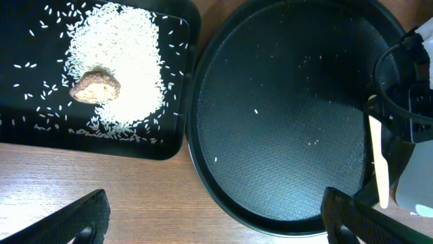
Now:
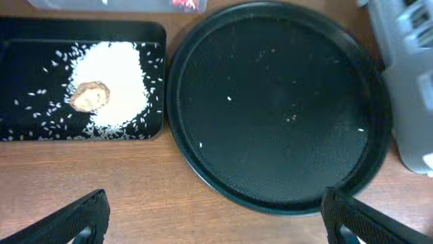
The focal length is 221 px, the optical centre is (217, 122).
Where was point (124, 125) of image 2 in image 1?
[135, 124]
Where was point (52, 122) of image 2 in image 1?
[49, 108]
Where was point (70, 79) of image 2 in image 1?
[67, 54]
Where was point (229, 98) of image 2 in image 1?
[255, 111]
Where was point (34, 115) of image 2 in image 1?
[26, 96]
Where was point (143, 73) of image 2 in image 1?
[162, 61]
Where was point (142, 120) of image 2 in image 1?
[155, 121]
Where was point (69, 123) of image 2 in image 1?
[69, 112]
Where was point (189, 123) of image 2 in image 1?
[206, 132]
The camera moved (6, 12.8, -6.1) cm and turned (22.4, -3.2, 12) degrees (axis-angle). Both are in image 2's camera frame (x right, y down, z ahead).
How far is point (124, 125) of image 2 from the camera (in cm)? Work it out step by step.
Match in image 1: (135, 124)
Lens distortion: small
With the camera's turn undone = (135, 124) rotated by (-22.4, 3.2, -12) degrees = (153, 232)
Parallax in y = 232 − 125 = 107 px
Pixels from centre = 232 − 122 = 110 px
Depth = (focal length × move down − pixels from centre × move ahead) ÷ parallax = (221 × 12.8 − 110 × (-6.1)) ÷ 107 = (2828.8 − (-671)) ÷ 107 = 3499.8 ÷ 107 = 32.7 cm
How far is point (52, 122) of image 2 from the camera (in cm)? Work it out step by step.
Match in image 1: (49, 108)
Lens distortion: small
With the camera's turn undone = (49, 108) rotated by (-22.4, 3.2, -12) degrees = (65, 232)
Parallax in y = 232 − 122 = 110 px
Pixels from centre = 232 − 122 = 110 px
Depth = (focal length × move down − pixels from centre × move ahead) ÷ parallax = (221 × 12.8 − 110 × (-6.1)) ÷ 110 = (2828.8 − (-671)) ÷ 110 = 3499.8 ÷ 110 = 31.8 cm
